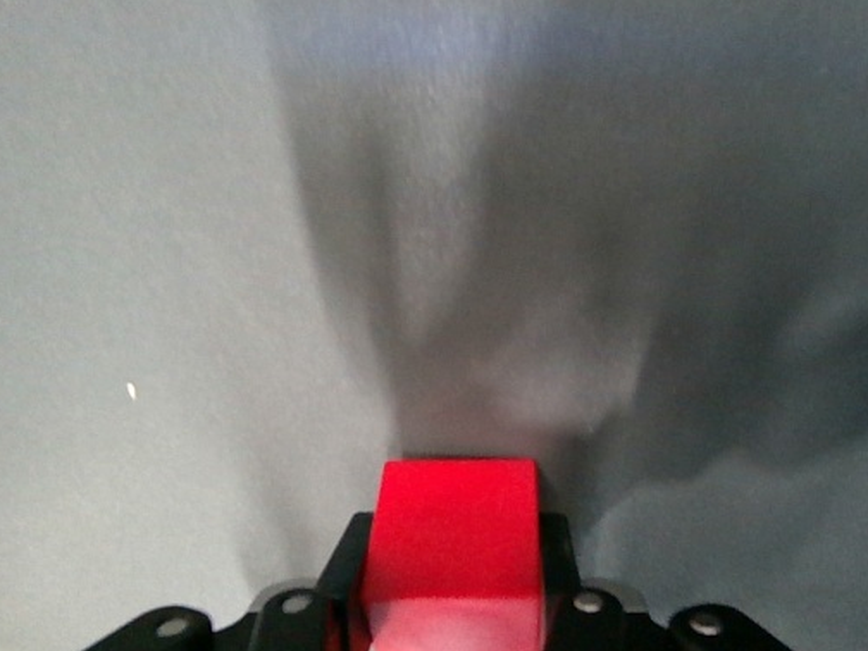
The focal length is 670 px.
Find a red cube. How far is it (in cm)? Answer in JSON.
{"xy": [453, 565], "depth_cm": 13.3}
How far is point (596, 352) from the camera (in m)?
0.135
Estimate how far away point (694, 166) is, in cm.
11.0
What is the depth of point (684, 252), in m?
0.120
